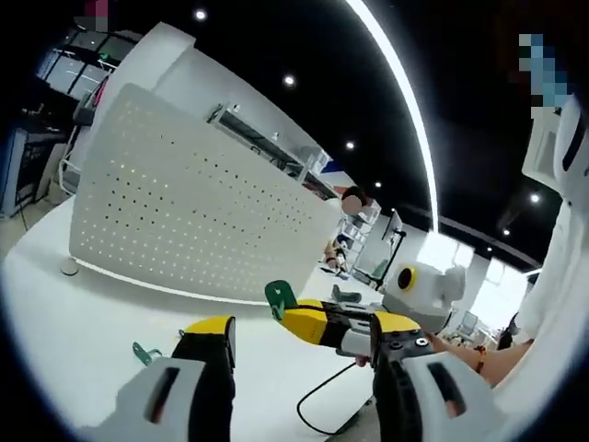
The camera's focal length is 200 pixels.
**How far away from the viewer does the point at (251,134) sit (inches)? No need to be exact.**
94 in

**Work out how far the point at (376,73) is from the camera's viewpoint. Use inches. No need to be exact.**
67 in

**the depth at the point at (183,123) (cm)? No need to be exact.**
28 cm

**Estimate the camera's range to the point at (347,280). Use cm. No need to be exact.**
171 cm

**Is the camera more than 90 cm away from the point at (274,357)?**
no

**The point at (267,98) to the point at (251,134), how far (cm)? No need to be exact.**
87 cm

